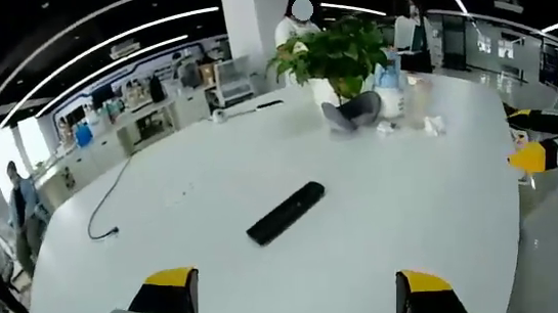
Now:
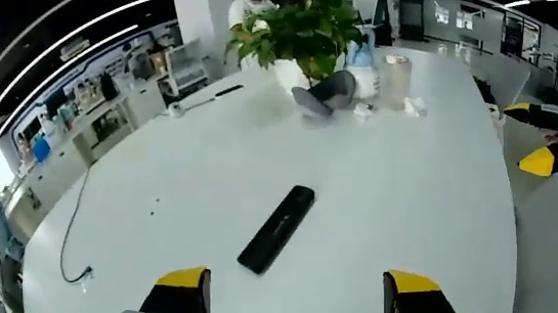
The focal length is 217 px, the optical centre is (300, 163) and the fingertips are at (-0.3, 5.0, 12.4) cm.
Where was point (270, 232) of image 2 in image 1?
[279, 214]
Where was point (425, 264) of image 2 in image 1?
[430, 264]
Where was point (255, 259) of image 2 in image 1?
[261, 233]
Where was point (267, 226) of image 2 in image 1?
[278, 209]
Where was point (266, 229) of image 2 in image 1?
[277, 211]
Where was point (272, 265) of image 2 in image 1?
[275, 240]
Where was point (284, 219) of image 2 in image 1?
[295, 205]
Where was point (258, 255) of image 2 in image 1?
[264, 230]
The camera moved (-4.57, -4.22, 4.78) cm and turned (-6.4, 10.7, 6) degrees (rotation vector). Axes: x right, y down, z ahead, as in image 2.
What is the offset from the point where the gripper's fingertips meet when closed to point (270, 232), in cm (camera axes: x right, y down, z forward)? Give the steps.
In image 1: (279, 214)
Lens distortion: small
With the camera's turn undone = (279, 214) rotated by (6.4, -10.7, -6) degrees = (242, 194)
Disparity in y = 194 - 232 = -38 px
Pixels from centre = 194 - 163 = 31 px
Depth = (focal length * move down - pixels from centre * move ahead) / disparity = (217 * (-4.22) - 31 * 4.78) / (-38) = (-915.74 - 148.18) / (-38) = -1063.92 / (-38) = 28.0 cm
Right of the camera: about -4.0 cm
Down from the camera: about 9.4 cm
Offset = (right, down, depth) - fingertips = (-4.0, 9.4, 28.0) - (-0.3, 5.0, 12.4) = (-3.7, 4.4, 15.6) cm
Would closing now pinch that exact spot? no
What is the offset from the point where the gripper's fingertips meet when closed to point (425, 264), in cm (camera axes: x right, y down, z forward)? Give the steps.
In image 1: (430, 264)
Lens distortion: too large to triangulate
Estimated depth: about 21.5 cm
Right of the camera: about 15.5 cm
Down from the camera: about 12.6 cm
Offset = (right, down, depth) - fingertips = (15.5, 12.6, 21.5) - (-0.3, 5.0, 12.4) = (15.8, 7.6, 9.1) cm
Would closing now pinch that exact spot? no
